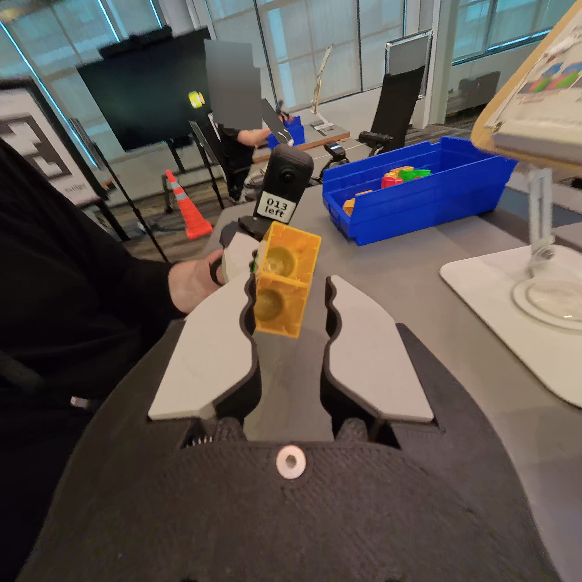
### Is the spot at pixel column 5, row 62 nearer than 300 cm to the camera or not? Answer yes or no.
no

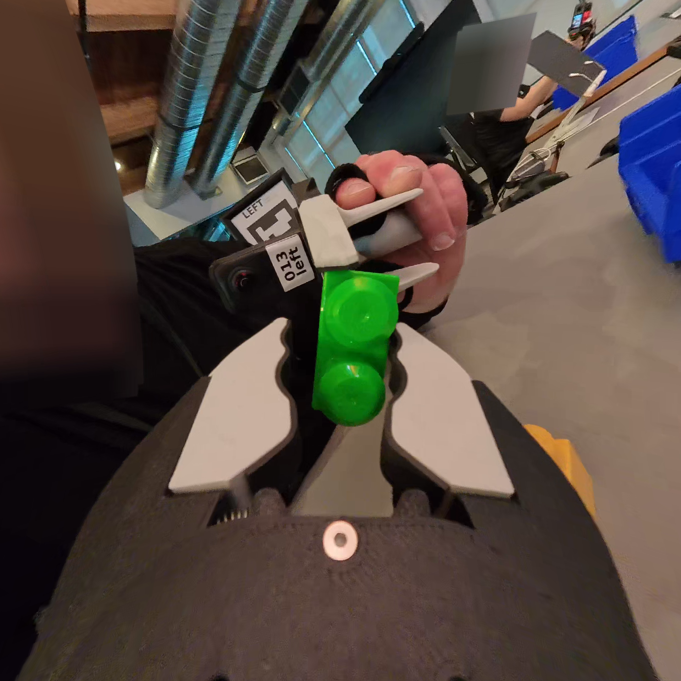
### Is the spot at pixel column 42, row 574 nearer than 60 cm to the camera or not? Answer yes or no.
yes

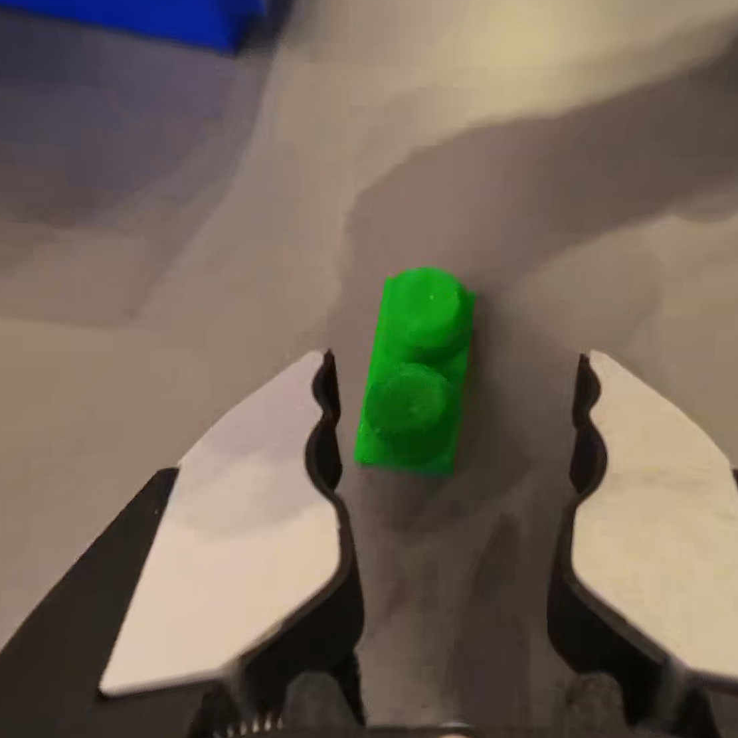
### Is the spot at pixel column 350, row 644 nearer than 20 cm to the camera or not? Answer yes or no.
yes

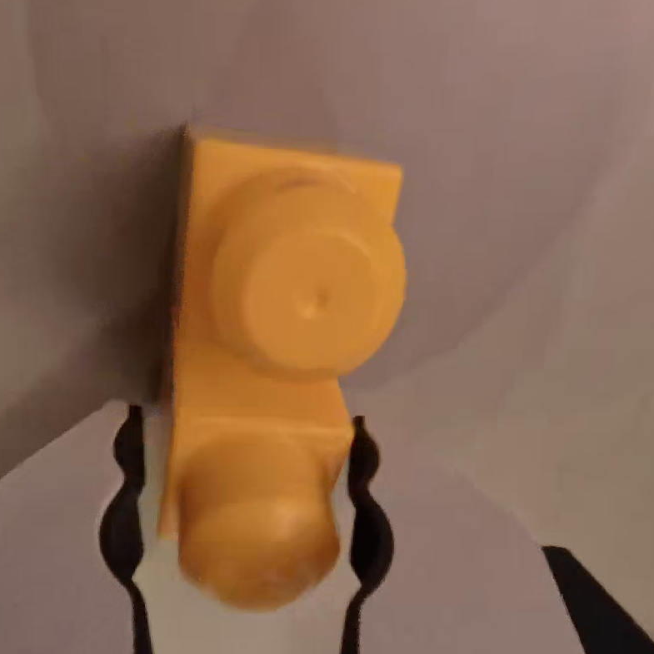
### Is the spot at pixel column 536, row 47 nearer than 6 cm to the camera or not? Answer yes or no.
no

